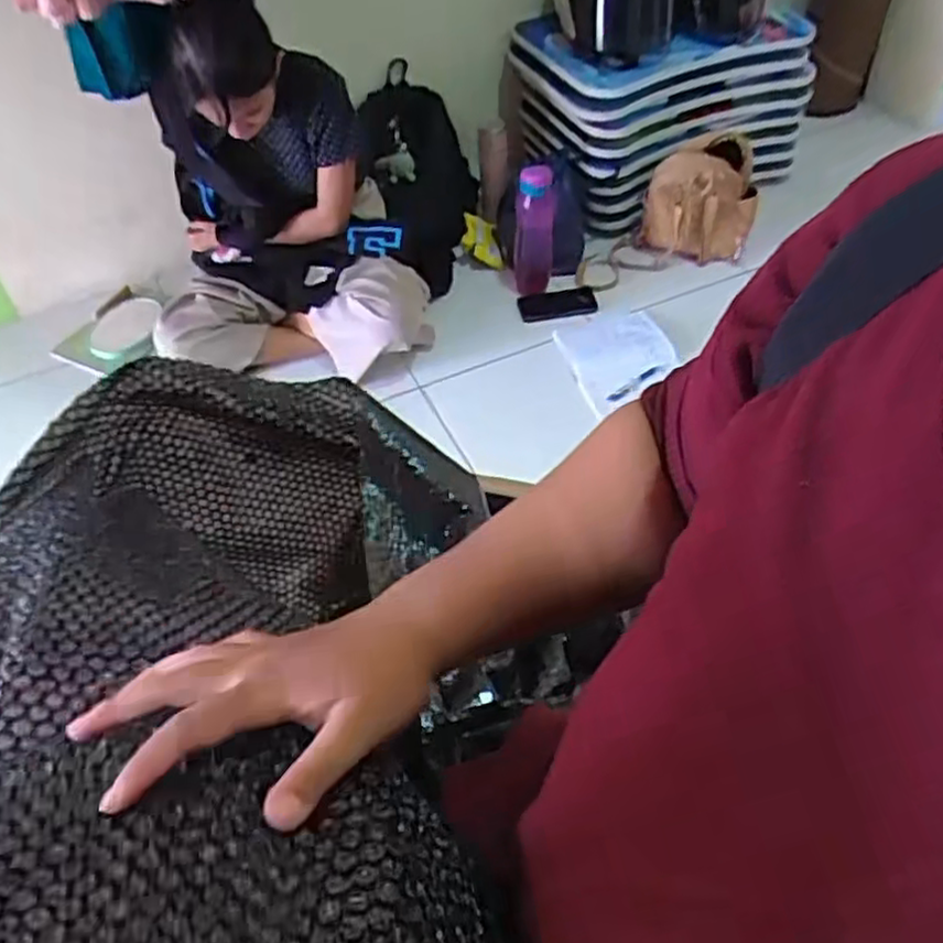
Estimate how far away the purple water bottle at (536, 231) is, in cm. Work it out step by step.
Endpoints: (536, 164), (531, 295)
True span ≈ 27.5 cm
Span in pixels = √((536 − 531)² + (295 − 164)²) = 131 px
Focal length ≈ 790 px
Distance = focal length × true span ÷ span in pixels = 790 × 27.5 ÷ 131 = 165.8 cm
